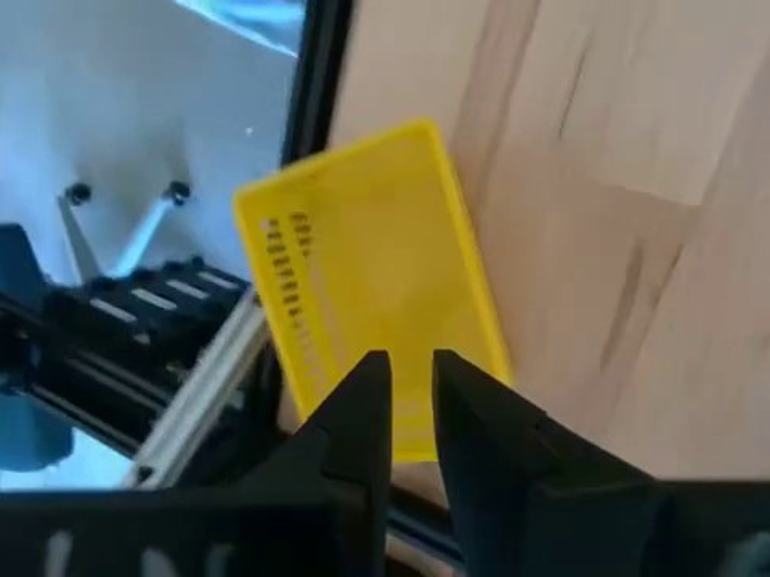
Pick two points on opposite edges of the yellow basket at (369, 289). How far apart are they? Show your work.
Real size ≈ 15.8 cm
Edges: (330, 150), (429, 460)
Size in pixels = √((429 - 330)² + (460 - 150)²) = 325 px
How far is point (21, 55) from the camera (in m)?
1.511
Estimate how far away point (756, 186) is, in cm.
21.9
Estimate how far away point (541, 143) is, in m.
0.254
